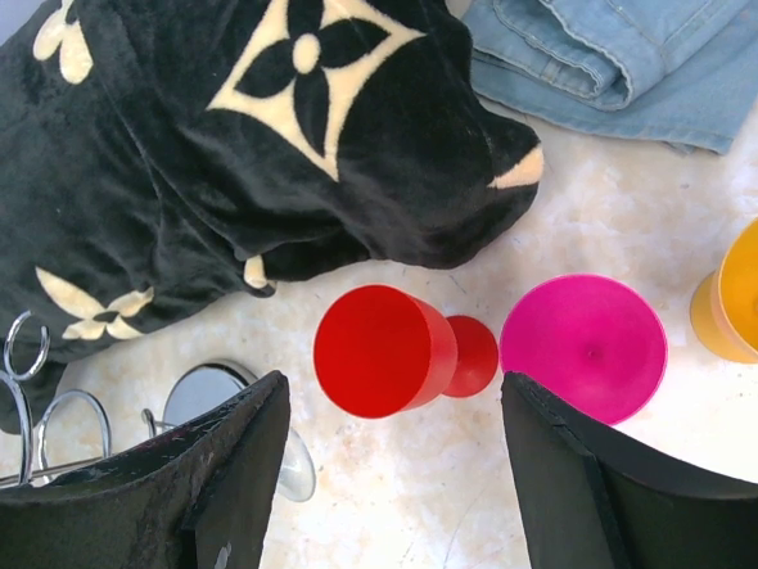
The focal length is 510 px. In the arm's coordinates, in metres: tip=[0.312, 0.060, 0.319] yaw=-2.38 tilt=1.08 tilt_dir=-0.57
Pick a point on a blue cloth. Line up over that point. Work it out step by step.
Blue cloth: at (632, 70)
Going straight down, the gripper lands at: (548, 386)
Offset right in the picture ~ 0.081 m
Offset up in the picture ~ 0.237 m
Picture right, in the arm's axes = (cos(yaw), sin(yaw)) = (cos(-2.38), sin(-2.38)) = (-0.724, -0.690)
Picture up, in the arm's axes = (-sin(yaw), cos(yaw)) = (0.690, -0.724)
Move = offset right * picture right + offset up * picture up = 0.081 * (-0.724, -0.690) + 0.237 * (0.690, -0.724) = (0.105, -0.227) m
Target = tip + move = (0.312, 0.060) + (0.105, -0.227) = (0.417, -0.167) m
Length of the move = sqrt(0.105**2 + (-0.227)**2) = 0.250 m
Lined up to begin with (within 0.02 m)? 0.250 >= 0.02, so no
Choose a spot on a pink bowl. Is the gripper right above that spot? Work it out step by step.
Pink bowl: at (583, 334)
Going straight down, the gripper lands at: (548, 386)
Offset right in the picture ~ 0.043 m
Offset up in the picture ~ 0.026 m
Picture right, in the arm's axes = (cos(yaw), sin(yaw)) = (cos(-2.38), sin(-2.38)) = (-0.724, -0.690)
Picture up, in the arm's axes = (-sin(yaw), cos(yaw)) = (0.690, -0.724)
Move = offset right * picture right + offset up * picture up = 0.043 * (-0.724, -0.690) + 0.026 * (0.690, -0.724) = (-0.013, -0.048) m
Target = tip + move = (0.312, 0.060) + (-0.013, -0.048) = (0.299, 0.012) m
Length of the move = sqrt((-0.013)**2 + (-0.048)**2) = 0.050 m
Lined up (within 0.02 m)? 0.050 >= 0.02, so no
